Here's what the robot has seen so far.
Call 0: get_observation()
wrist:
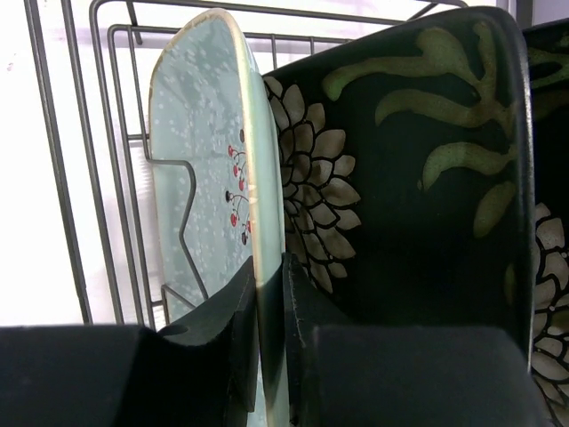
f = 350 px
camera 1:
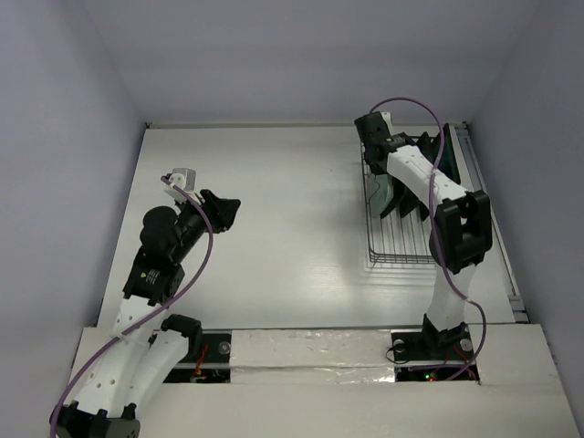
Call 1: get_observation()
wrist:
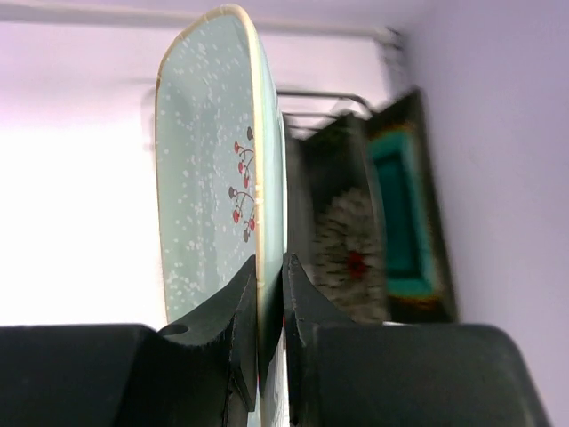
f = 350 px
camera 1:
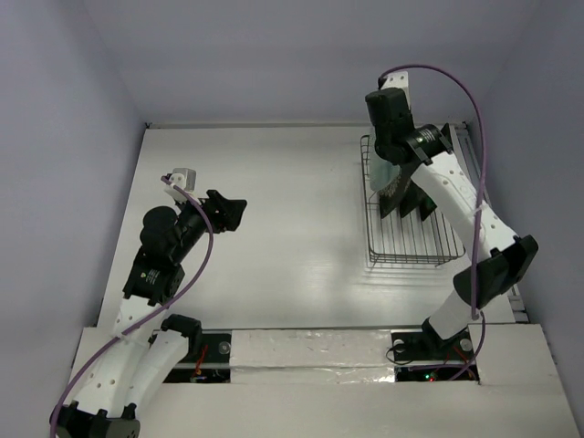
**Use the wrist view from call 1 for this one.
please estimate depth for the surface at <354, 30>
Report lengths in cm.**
Approximately 58.6 cm

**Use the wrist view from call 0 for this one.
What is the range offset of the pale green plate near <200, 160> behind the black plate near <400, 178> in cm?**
Approximately 6.2 cm

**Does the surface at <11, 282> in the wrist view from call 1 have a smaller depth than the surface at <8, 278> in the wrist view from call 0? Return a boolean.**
False

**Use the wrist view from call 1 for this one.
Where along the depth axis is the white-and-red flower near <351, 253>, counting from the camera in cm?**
Approximately 32.6 cm

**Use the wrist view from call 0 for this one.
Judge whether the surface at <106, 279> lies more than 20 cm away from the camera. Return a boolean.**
True

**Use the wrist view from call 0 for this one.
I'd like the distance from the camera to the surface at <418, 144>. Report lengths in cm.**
Approximately 11.1 cm

